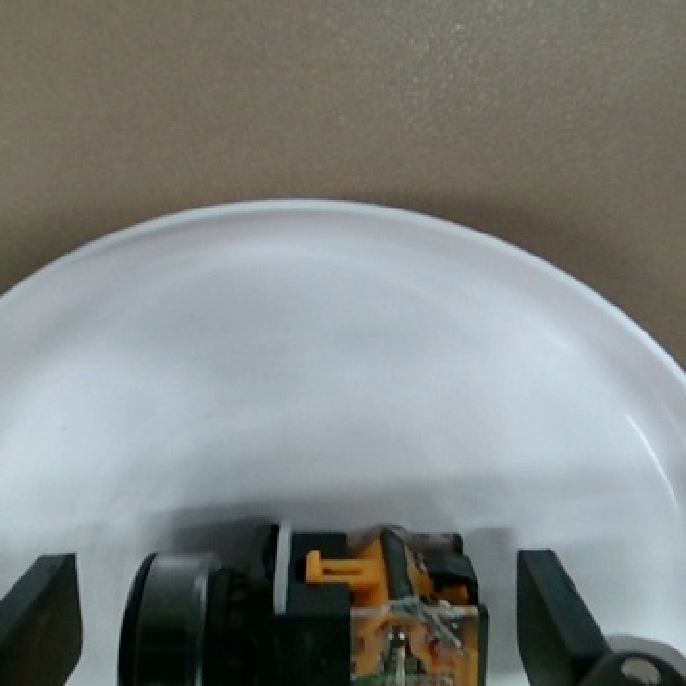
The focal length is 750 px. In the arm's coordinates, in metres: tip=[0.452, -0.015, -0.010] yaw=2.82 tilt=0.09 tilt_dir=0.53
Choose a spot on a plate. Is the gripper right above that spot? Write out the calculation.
Plate: at (220, 369)
Where the gripper would land: (297, 565)
Gap right in the picture ~ -0.014 m
Gap up in the picture ~ 0.046 m
Picture right, in the arm's axes = (cos(yaw), sin(yaw)) = (cos(2.82), sin(2.82)) = (-0.949, 0.316)
Picture up, in the arm's axes = (-sin(yaw), cos(yaw)) = (-0.316, -0.949)
Move = gap right * picture right + gap up * picture up = -0.014 * (-0.949, 0.316) + 0.046 * (-0.316, -0.949) = (-0.001, -0.048) m
New position = tip + move = (0.452, -0.015) + (-0.001, -0.048) = (0.451, -0.063) m
Distance to move = sqrt((-0.001)**2 + (-0.048)**2) = 0.048 m
Lined up (within 0.02 m)? 0.048 >= 0.02, so no
